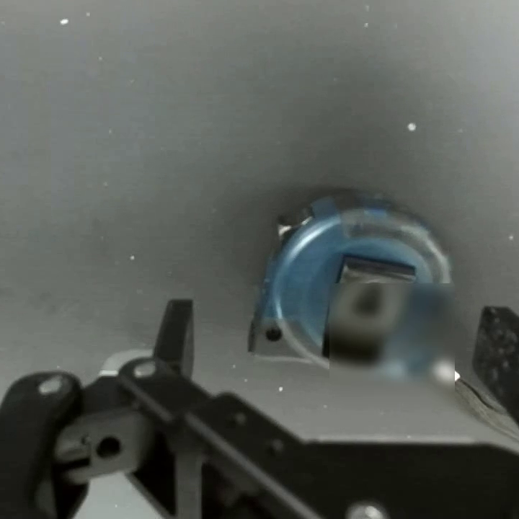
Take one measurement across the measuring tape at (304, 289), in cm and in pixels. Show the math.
True size ≈ 5.9 cm
Edge pixels: (349, 366), (378, 195)
Apparent size = sqrt((378 - 349)^2 + (366 - 195)^2) = 173 px
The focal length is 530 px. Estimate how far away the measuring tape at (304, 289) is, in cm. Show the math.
Depth = focal length * true size / apparent size = 530 * 5.9 / 173 = 18.1 cm
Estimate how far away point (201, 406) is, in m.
0.095
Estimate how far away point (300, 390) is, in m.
0.219
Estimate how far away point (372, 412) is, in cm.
22.0
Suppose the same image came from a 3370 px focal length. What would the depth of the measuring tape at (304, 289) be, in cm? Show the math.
Depth = focal length * true size / apparent size = 3370 * 5.9 / 173 = 114.9 cm
